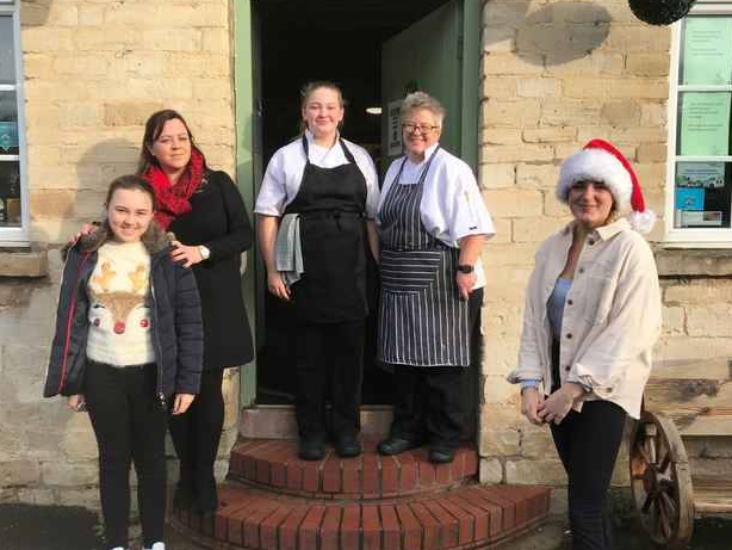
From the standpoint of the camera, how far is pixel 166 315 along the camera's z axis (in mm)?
3049

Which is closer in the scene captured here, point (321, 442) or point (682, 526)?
point (682, 526)

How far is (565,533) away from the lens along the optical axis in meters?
3.65

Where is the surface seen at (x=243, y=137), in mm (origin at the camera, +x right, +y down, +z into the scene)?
(-641, -720, 3954)

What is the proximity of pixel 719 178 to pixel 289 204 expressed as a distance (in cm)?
228

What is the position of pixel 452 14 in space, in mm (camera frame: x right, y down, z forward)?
(459, -1378, 3957)

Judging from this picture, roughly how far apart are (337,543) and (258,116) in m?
2.35

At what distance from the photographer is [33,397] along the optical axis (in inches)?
159

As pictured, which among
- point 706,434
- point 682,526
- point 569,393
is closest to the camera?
point 569,393

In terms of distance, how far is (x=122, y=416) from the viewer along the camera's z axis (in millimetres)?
3072

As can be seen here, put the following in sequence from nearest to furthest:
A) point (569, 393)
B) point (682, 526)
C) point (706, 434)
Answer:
point (569, 393) → point (682, 526) → point (706, 434)

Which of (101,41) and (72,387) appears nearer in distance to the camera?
(72,387)

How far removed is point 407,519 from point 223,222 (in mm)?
1606

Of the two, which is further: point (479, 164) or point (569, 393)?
point (479, 164)

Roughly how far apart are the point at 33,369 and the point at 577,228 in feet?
9.67

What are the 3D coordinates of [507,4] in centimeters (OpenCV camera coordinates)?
(70, -134, 367)

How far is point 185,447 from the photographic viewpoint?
3505 millimetres

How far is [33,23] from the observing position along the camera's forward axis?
12.5ft

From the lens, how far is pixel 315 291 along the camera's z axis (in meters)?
3.63

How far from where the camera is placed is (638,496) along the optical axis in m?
3.56

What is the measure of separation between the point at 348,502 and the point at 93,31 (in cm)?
267

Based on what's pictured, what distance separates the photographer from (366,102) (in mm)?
8889

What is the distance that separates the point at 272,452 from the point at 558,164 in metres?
2.09
